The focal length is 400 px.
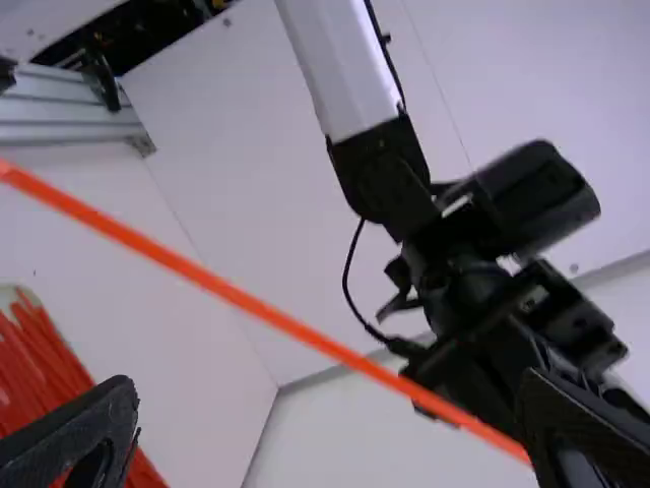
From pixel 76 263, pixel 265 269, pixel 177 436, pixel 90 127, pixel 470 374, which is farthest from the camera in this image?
pixel 265 269

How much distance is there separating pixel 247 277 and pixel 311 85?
683 millimetres

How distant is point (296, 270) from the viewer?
0.884 m

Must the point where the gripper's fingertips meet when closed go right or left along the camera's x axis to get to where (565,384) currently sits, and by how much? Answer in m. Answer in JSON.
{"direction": "right", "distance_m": 0.048}

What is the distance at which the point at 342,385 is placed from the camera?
910 mm

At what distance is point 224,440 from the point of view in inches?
28.58

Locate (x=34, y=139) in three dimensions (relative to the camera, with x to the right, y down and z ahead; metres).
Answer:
(-0.420, -0.156, 0.566)

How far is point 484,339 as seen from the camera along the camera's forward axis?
192 mm

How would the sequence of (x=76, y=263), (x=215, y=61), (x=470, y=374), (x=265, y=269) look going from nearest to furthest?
(x=470, y=374) → (x=76, y=263) → (x=215, y=61) → (x=265, y=269)

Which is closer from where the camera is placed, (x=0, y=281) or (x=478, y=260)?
(x=478, y=260)

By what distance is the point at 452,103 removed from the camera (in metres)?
0.748

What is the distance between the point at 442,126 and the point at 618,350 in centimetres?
63.9

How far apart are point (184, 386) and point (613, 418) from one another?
716 millimetres

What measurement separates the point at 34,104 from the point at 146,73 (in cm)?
26.5

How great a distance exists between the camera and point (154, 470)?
55.0 cm

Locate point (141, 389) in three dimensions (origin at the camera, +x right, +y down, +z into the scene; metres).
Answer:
(-0.279, 0.213, 0.597)

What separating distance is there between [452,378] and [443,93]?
67.2cm

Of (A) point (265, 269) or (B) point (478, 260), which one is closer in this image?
(B) point (478, 260)

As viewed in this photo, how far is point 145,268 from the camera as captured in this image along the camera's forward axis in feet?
2.342

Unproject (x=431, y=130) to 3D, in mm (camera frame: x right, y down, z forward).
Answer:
(202, -227, 766)

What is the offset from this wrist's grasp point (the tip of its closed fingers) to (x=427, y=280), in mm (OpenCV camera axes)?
(63, -15, 157)

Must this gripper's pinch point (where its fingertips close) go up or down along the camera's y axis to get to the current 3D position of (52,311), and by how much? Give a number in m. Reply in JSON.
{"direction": "down", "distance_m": 0.047}

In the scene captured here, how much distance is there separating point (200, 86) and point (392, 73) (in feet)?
2.099

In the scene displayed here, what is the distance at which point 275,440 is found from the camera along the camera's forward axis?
2.746 ft

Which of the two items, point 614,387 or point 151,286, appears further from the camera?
point 151,286

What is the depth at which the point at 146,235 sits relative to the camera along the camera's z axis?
75.2 cm

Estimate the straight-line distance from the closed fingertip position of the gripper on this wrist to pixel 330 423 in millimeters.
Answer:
783
